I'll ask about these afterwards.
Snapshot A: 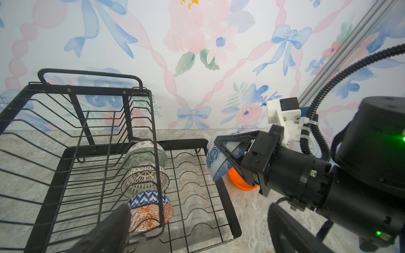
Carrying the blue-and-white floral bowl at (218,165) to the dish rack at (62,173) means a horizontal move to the left in the frame.
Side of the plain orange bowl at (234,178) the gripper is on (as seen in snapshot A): left
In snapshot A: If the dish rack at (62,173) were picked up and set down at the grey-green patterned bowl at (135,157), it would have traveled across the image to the right.
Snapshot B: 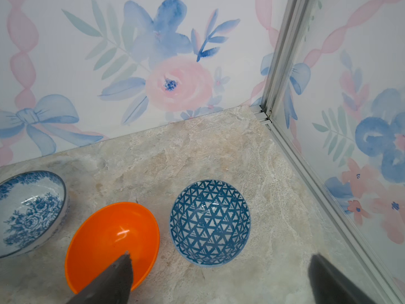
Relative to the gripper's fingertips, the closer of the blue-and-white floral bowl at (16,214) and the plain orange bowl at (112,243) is the plain orange bowl.
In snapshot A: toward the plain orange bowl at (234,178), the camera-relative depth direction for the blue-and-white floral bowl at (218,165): farther
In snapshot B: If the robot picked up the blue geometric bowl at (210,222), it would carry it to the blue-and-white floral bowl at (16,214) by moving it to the left in the frame.
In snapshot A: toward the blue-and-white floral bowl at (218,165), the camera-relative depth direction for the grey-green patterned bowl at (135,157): closer
